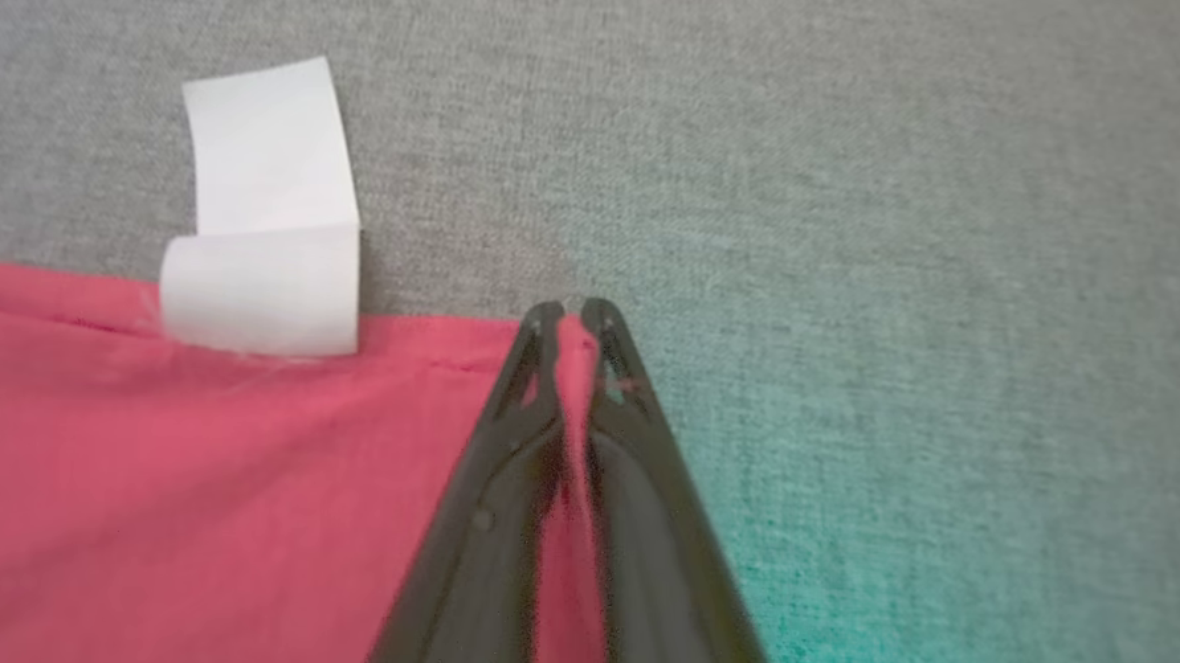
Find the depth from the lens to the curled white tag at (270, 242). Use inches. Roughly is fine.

Close to 4 in.

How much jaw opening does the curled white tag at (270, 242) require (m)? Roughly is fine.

Just about 0.03 m.

